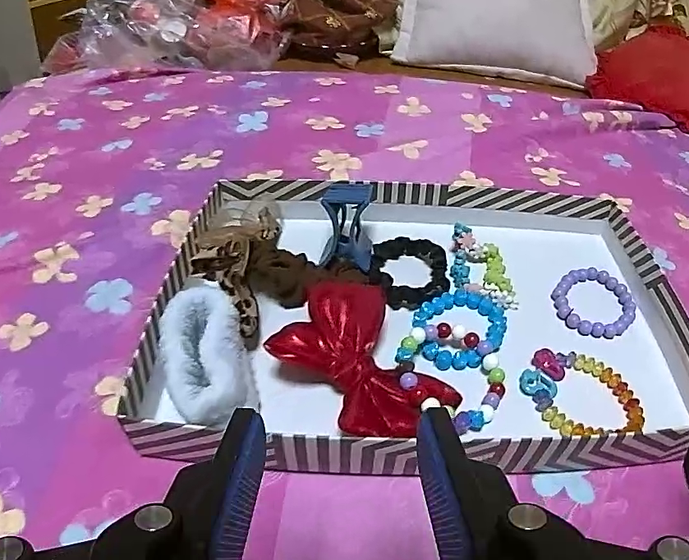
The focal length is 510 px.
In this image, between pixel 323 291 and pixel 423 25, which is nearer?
pixel 323 291

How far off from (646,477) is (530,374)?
0.09m

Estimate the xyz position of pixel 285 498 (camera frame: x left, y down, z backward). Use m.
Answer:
(0.029, 0.105, -0.227)

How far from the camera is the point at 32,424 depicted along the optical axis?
250 millimetres

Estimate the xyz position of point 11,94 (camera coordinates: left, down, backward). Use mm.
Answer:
(542, -306, -656)

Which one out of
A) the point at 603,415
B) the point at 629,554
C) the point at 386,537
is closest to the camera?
the point at 629,554

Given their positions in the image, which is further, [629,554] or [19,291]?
[19,291]

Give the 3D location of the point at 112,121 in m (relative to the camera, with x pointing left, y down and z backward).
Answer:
(0.304, -0.210, -0.590)

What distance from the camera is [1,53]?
118.6cm

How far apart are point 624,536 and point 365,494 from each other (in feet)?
0.45

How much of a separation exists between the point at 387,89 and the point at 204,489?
0.67 meters

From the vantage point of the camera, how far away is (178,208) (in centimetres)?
42.7

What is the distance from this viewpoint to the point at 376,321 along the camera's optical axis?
0.29 meters

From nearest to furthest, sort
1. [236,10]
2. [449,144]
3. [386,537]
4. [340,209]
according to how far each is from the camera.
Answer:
1. [386,537]
2. [340,209]
3. [449,144]
4. [236,10]

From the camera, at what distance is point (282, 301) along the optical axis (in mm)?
324

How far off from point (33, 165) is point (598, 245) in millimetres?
606

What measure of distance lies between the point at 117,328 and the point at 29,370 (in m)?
0.07

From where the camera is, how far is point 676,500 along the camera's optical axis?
0.21 meters

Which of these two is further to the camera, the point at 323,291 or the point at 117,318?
the point at 117,318

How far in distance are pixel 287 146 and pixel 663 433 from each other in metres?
0.44

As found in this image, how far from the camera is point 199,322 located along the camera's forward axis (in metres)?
0.26

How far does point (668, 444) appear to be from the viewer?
8.52 inches

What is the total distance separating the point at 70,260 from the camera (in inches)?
14.51
